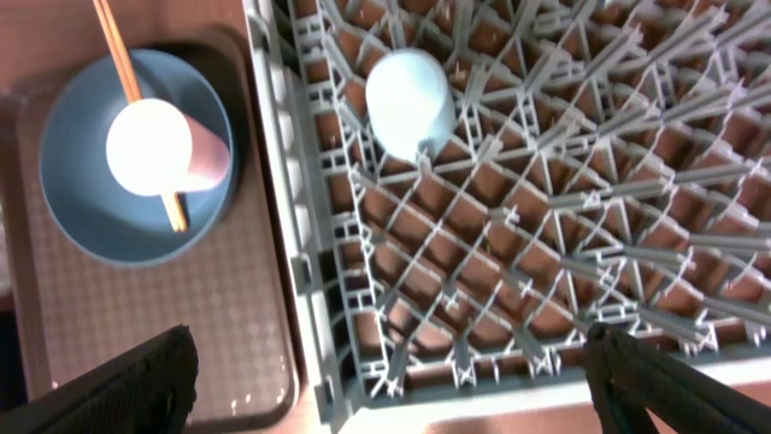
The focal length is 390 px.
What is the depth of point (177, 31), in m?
0.416
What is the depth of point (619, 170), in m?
0.336
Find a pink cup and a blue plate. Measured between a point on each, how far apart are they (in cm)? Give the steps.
Pink cup: at (166, 156), depth ≈ 31.1 cm
Blue plate: at (113, 222), depth ≈ 40.5 cm
Gap across the image ≈ 12.1 cm
Depth gap = 40.5 - 31.1 = 9.4 cm
Total distance = √(gap across the image² + depth gap²) = √(12.1² + 9.4²) = 15.3 cm
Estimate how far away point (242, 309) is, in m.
0.396
